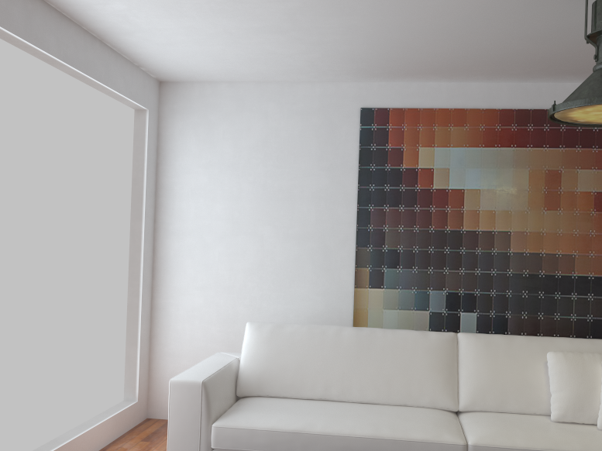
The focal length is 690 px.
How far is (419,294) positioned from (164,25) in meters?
2.46

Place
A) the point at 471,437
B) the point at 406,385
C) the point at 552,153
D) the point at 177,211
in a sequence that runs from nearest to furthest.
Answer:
the point at 471,437
the point at 406,385
the point at 552,153
the point at 177,211

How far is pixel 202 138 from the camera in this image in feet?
16.7

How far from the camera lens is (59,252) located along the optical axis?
21.0 ft

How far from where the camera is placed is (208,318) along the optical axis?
16.5 ft

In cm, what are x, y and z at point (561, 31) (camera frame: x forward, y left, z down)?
(366, -138, -103)

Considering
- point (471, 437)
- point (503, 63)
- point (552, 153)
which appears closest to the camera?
point (471, 437)

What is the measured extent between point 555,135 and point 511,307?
3.98 ft

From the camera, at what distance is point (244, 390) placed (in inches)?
160

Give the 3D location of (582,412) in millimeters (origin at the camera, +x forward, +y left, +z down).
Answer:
(3647, -1504, 1001)

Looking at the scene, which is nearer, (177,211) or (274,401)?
(274,401)

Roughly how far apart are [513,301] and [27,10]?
3.48 m

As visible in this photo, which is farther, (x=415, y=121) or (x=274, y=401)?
(x=415, y=121)

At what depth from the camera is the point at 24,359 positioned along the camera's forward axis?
6083 mm

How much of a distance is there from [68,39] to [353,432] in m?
2.57

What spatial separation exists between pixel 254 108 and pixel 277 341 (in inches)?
70.7

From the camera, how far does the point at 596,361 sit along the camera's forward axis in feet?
12.3

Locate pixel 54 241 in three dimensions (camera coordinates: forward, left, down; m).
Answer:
(6.39, 2.29, 0.15)

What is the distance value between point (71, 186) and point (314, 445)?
405 cm

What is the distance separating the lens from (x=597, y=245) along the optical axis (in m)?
4.67

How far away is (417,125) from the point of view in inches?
191

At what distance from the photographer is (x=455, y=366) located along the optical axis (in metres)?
4.02

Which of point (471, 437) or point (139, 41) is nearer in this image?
point (471, 437)
